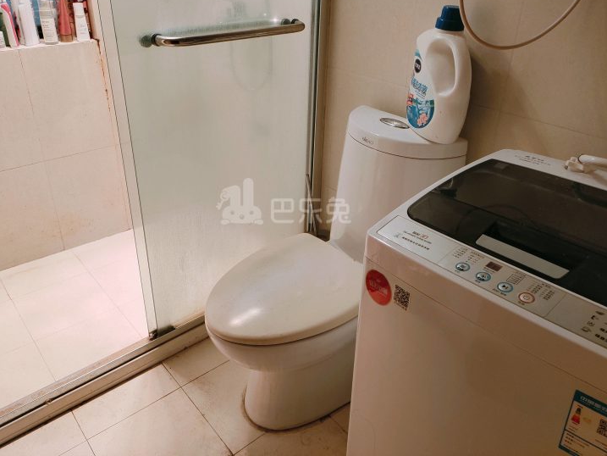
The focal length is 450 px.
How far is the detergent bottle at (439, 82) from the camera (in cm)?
117.8
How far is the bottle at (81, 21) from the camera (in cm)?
192.1
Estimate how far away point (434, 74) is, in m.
1.127
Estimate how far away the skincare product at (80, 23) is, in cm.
192.1
